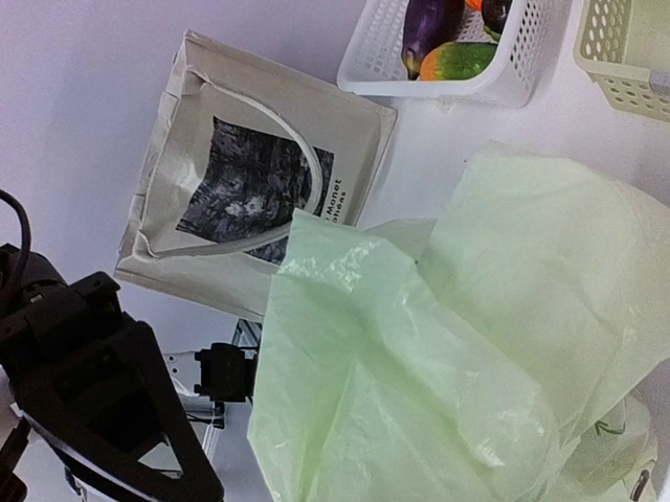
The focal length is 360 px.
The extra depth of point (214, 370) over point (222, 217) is 8 centimeters.
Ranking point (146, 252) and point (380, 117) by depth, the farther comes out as point (380, 117).
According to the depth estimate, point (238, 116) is 37 centimeters from the camera.
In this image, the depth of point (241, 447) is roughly 65 centimeters.
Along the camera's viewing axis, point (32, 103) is 41 centimeters out.
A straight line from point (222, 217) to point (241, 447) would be 52 centimeters long.
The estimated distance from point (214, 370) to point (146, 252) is 20 centimeters.
